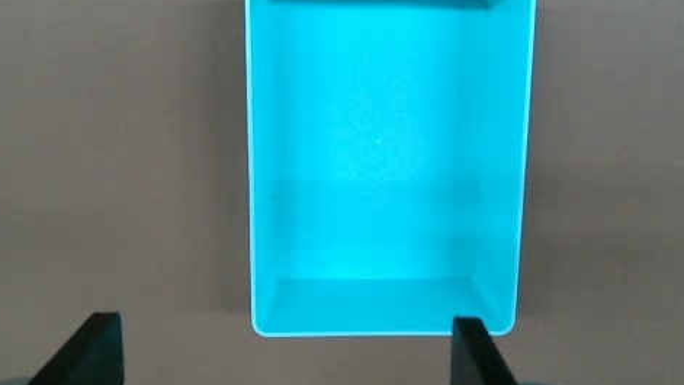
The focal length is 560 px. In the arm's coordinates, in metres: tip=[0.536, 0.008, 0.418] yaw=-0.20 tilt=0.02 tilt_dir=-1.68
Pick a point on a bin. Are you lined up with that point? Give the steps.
Bin: pixel (251, 151)
Where the gripper would land: (313, 127)
Error right in the image ≈ -0.050 m
Error up in the image ≈ -0.005 m
Image right, in the arm's axes = (cos(yaw), sin(yaw)) = (cos(-0.20), sin(-0.20)) = (0.980, -0.199)
Image up, in the arm's axes = (-sin(yaw), cos(yaw)) = (0.199, 0.980)
Move = error right × image right + error up × image up = -0.050 × (0.980, -0.199) + (-0.005) × (0.199, 0.980) = (-0.050, 0.005) m
Target = tip + move = (0.536, 0.008) + (-0.050, 0.005) = (0.486, 0.013) m
Length of the move = √((-0.050)² + 0.005²) = 0.050 m
Lined up (within 0.02 m)? 0.050 ≥ 0.02, so no
